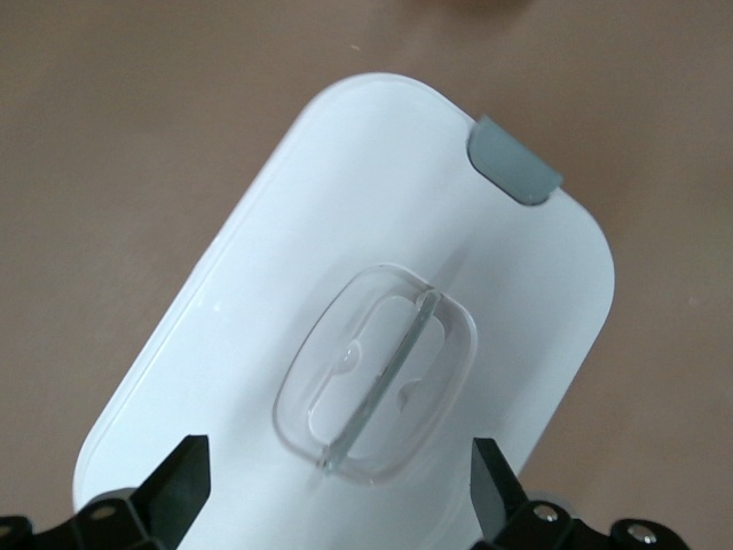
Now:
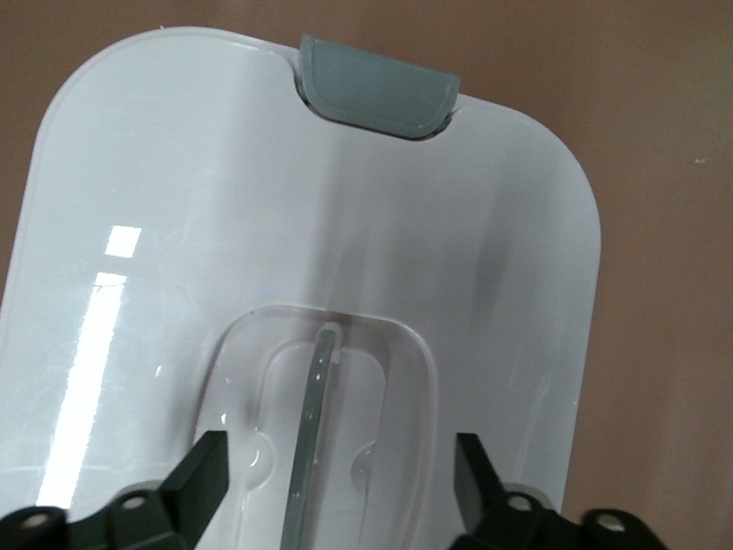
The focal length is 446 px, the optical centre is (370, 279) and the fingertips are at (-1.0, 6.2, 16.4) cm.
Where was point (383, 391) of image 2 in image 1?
[439, 350]
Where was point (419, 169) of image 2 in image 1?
[517, 223]
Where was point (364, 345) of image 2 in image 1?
[437, 315]
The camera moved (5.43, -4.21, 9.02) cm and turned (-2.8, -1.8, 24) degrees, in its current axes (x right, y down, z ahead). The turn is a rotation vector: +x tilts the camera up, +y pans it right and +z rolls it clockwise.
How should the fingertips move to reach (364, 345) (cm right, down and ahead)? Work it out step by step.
Match in image 1: (437, 315)
Lens distortion: small
With the camera's turn undone = (437, 315) rotated by (2.8, 1.8, -24) degrees = (455, 261)
Parallax in x = 455 - 364 = 91 px
Pixels from centre = 455 - 370 = 85 px
Depth = (focal length × move right - pixels from centre × move ahead) / parallax = (446 × 5.43 - 85 × 9.02) / 91 = (2421.78 - 766.7) / 91 = 1655.08 / 91 = 18.2 cm
Right of the camera = (x - centre x) × depth / focal length = (364 - 370) × 18.2 / 446 = -0.2 cm
Down from the camera = (y - centre y) × depth / focal length = (345 - 279) × 18.2 / 446 = 2.7 cm
From the fingertips = (right, down, depth) - fingertips = (-0.2, 2.7, 18.2) - (-1.0, 6.2, 16.4) = (0.8, -3.5, 1.8) cm
Would closing now pinch that exact spot? no
